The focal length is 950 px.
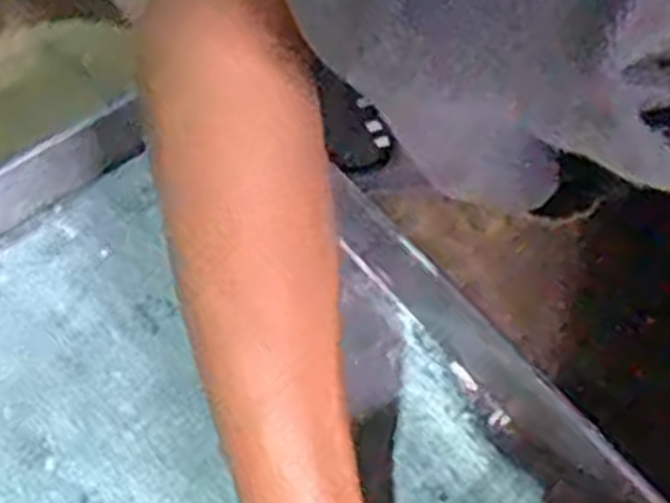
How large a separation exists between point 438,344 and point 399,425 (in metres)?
0.05

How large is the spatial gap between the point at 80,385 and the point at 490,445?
20.4 cm

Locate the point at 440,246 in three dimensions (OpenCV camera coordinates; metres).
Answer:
(0.057, -0.003, 0.548)

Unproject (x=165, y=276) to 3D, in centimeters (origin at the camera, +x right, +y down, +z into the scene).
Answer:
(-9.2, 1.4, 51.0)

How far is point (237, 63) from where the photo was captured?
0.31 metres

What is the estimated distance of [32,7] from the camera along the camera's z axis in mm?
600

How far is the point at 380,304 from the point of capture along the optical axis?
50.7 cm

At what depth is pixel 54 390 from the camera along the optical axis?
475mm

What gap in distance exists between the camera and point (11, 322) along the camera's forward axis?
0.49 meters

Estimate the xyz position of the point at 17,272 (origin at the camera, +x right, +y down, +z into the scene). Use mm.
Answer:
(-173, 12, 501)

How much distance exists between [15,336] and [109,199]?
0.308ft

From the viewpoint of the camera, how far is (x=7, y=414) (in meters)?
0.47

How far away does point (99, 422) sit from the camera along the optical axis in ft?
1.54

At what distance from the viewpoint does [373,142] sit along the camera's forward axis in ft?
1.73

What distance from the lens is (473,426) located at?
1.599 ft
